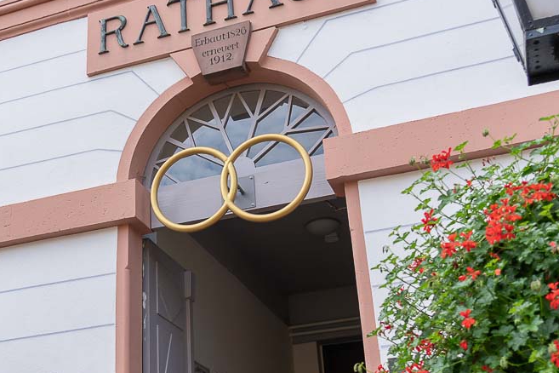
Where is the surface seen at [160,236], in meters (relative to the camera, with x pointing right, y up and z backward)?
(-0.85, -0.36, -6.47)

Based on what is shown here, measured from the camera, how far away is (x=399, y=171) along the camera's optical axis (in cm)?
499

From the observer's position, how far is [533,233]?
252cm

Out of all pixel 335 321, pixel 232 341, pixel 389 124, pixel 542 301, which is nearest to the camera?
pixel 542 301

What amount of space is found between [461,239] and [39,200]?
357cm

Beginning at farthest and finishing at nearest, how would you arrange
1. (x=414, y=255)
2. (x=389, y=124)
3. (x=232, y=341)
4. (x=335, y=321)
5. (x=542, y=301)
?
(x=335, y=321) → (x=232, y=341) → (x=389, y=124) → (x=414, y=255) → (x=542, y=301)

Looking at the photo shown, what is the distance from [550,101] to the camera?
4.84 meters

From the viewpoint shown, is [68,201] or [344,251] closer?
[68,201]

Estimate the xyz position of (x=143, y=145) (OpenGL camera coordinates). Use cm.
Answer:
(-85, 26, -567)

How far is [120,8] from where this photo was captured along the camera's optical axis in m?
6.12

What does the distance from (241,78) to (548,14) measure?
111 inches

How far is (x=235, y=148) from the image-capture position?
558cm

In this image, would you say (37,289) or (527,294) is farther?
(37,289)

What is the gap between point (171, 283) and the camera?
616cm

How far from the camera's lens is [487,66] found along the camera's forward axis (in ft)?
16.7

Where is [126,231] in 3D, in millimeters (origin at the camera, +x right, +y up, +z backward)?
(-922, -269, -5435)

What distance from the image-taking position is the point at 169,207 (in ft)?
18.4

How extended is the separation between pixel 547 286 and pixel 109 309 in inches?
131

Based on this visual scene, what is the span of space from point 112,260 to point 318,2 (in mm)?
1997

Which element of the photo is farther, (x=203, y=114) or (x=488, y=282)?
(x=203, y=114)

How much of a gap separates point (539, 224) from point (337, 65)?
2960 mm

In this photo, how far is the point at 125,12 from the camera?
608 cm

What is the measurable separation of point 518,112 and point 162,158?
7.15ft
